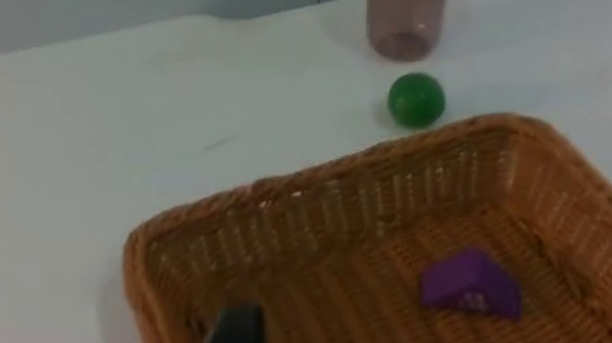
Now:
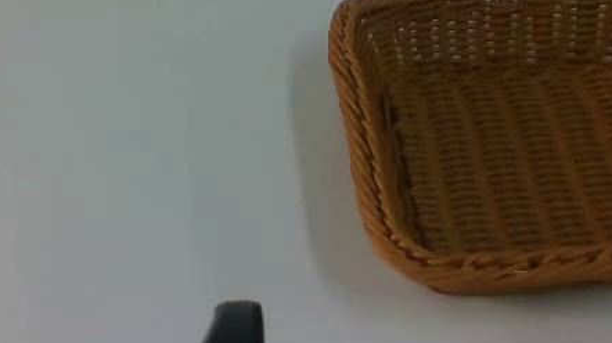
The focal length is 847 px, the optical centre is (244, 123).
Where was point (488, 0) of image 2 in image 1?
[263, 205]
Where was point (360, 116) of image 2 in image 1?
out of view
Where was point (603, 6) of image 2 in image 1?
[362, 191]
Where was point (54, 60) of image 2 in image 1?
out of view
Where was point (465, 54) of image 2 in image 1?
[256, 255]
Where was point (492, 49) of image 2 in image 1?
[278, 246]
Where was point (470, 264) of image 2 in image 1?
out of view
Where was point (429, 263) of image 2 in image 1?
out of view
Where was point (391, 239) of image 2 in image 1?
out of view
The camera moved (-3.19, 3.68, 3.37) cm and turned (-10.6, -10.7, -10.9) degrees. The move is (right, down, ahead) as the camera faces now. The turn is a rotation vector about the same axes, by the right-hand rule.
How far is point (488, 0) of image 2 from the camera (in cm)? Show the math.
In image 1: (263, 205)
Lens distortion: small
Without the rotation = (263, 205) rotated by (10.6, 10.7, 10.9) degrees = (422, 66)
Shift in x = 422 − 488 = -66 px
Pixels from centre = 422 − 244 = 178 px
Depth = (focal length × move right − pixels from centre × move ahead) ÷ shift = (847 × (-3.19) − 178 × 3.37) ÷ (-66) = (-2701.93 − 599.86) ÷ (-66) = -3301.79 ÷ (-66) = 50.0 cm
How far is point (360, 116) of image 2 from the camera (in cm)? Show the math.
In image 1: out of view, so can't triangulate
Estimated depth ≈ 44.7 cm
